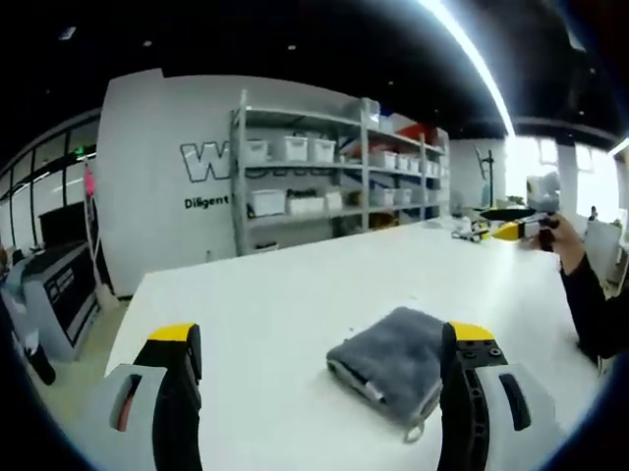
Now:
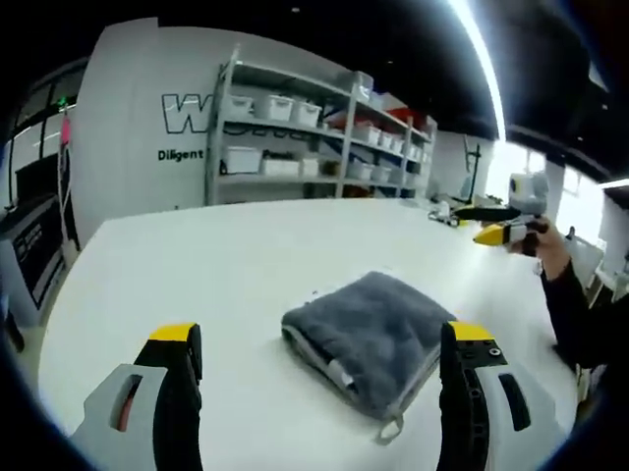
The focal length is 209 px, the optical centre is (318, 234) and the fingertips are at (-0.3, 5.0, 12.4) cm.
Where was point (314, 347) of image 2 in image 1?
[353, 374]
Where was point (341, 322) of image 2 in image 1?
[373, 352]
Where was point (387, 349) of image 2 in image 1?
[410, 370]
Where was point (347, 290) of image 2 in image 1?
[378, 327]
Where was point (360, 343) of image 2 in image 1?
[388, 367]
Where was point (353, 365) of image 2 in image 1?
[383, 384]
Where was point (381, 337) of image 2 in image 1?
[405, 360]
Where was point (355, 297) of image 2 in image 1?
[384, 331]
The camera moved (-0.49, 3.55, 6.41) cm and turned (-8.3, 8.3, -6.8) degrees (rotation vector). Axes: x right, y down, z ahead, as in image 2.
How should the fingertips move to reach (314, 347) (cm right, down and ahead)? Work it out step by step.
Same point in image 1: (353, 374)
Lens distortion: too large to triangulate
Depth by eye ~ 18.5 cm
Right of the camera ~ -0.4 cm
Down from the camera ~ 11.2 cm
From the fingertips = (right, down, depth) - fingertips = (-0.4, 11.2, 18.5) - (-0.3, 5.0, 12.4) = (-0.1, 6.2, 6.1) cm
Between the fingers? no
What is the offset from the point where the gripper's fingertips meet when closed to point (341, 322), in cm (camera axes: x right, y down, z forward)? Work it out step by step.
Same point in image 1: (373, 352)
Lens distortion: too large to triangulate
Depth by eye ~ 21.0 cm
Right of the camera ~ 2.5 cm
Down from the camera ~ 9.4 cm
From the fingertips = (right, down, depth) - fingertips = (2.5, 9.4, 21.0) - (-0.3, 5.0, 12.4) = (2.8, 4.4, 8.6) cm
Between the fingers? no
